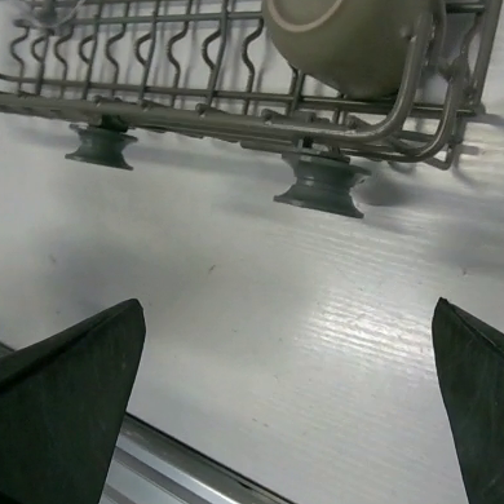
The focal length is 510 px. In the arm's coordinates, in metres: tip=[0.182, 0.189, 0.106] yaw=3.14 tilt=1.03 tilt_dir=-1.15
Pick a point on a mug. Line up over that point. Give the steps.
Mug: at (348, 9)
Where the gripper would land: (416, 296)
Error right in the image ≈ 0.001 m
Error up in the image ≈ 0.105 m
Image right, in the arm's axes = (cos(yaw), sin(yaw)) = (cos(3.14), sin(3.14)) = (-1.000, 0.002)
Image up, in the arm's axes = (-sin(yaw), cos(yaw)) = (-0.002, -1.000)
Move = error right · image right + error up · image up = 0.001 · (-1.000, 0.002) + 0.105 · (-0.002, -1.000) = (-0.001, -0.105) m
Target = tip + move = (0.182, 0.189) + (-0.001, -0.105) = (0.181, 0.084) m
Distance to move = √((-0.001)² + (-0.105)²) = 0.105 m
Lined up before the move (within 0.02 m)? 0.105 ≥ 0.02, so no
